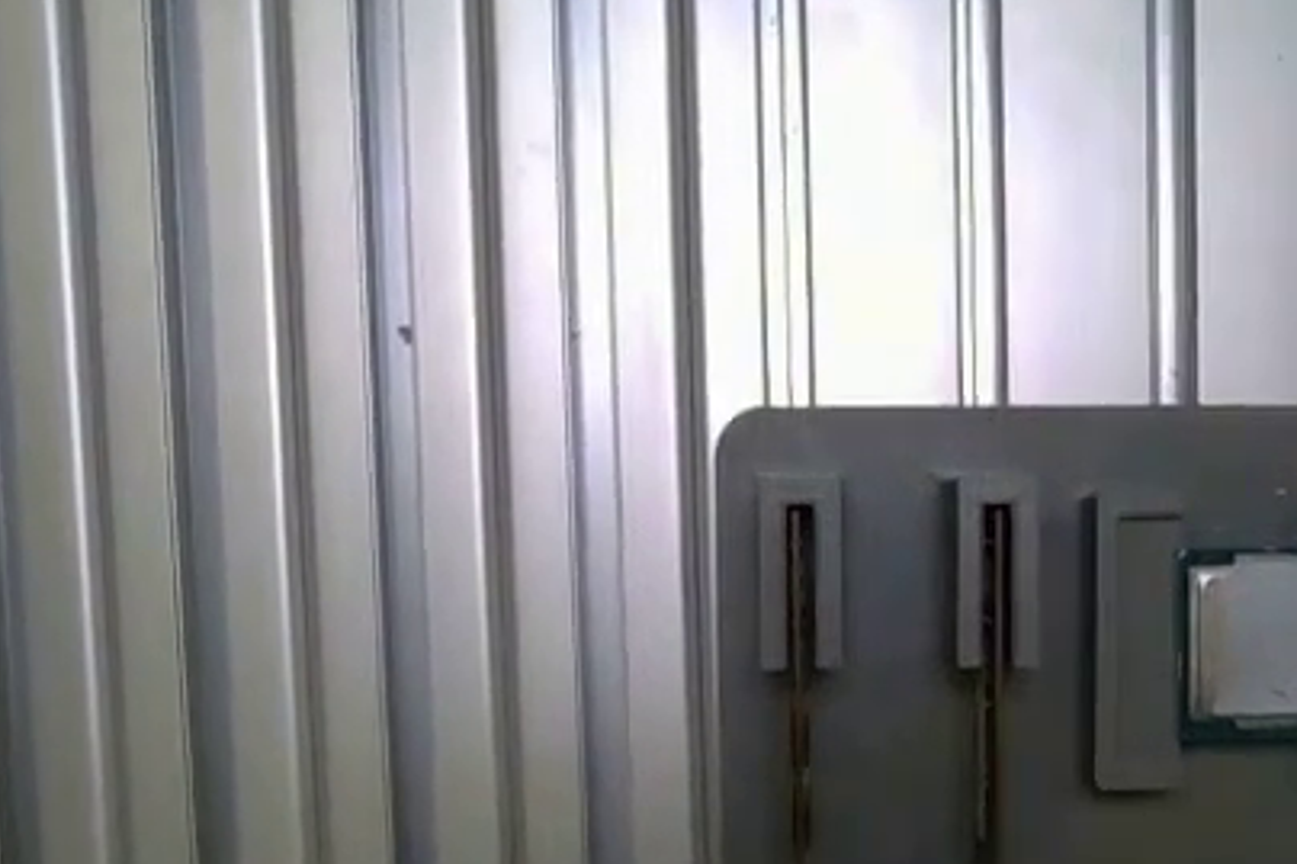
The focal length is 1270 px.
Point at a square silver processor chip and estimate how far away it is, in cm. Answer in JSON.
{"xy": [1272, 615], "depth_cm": 24.2}
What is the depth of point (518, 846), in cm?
26.2
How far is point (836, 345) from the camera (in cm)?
25.6
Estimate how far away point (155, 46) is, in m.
0.248
